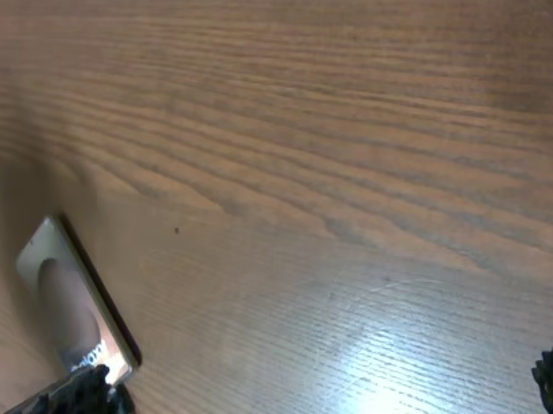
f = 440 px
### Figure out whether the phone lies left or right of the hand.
left

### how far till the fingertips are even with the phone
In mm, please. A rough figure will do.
242

